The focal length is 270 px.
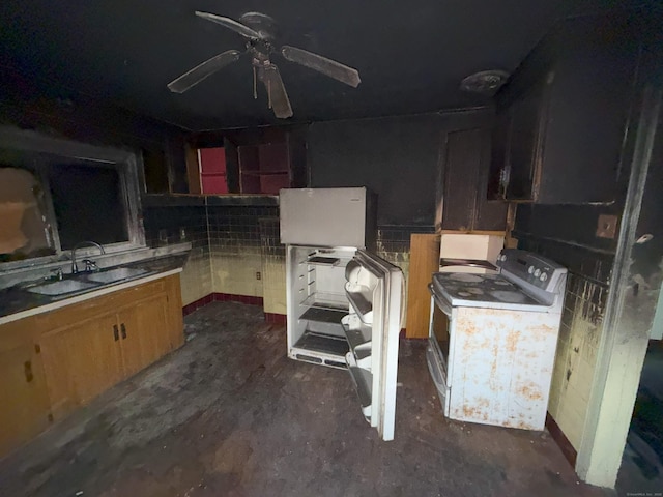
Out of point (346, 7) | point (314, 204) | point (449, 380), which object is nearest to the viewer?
point (346, 7)

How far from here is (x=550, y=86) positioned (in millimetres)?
1391

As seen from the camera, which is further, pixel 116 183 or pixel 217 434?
pixel 116 183

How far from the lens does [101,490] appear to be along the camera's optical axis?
4.64ft

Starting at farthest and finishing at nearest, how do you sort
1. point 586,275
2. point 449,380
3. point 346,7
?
1. point 449,380
2. point 586,275
3. point 346,7

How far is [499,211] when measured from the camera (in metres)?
2.58

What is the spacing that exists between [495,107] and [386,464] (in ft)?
9.45

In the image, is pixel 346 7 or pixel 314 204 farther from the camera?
pixel 314 204

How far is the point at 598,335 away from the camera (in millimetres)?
1415

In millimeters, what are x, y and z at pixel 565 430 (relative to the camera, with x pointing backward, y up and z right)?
(-1621, -1096, 1409)

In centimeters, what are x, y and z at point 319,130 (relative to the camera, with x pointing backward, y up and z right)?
(-299, 131, -13)

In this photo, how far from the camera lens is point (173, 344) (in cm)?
270

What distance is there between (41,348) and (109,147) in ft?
5.99

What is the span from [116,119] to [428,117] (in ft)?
9.88

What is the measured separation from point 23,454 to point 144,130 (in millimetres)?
2748

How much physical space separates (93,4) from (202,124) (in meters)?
1.91

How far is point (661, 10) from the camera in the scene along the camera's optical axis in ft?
3.89

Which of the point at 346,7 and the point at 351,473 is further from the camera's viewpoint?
the point at 351,473

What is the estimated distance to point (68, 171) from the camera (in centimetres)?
236

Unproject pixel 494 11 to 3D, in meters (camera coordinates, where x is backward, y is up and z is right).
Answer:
(-1.28, 1.12, 0.77)

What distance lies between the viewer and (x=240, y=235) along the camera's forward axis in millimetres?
3832

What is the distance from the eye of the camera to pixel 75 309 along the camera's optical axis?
1867 mm

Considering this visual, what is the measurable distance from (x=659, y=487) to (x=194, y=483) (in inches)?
96.5
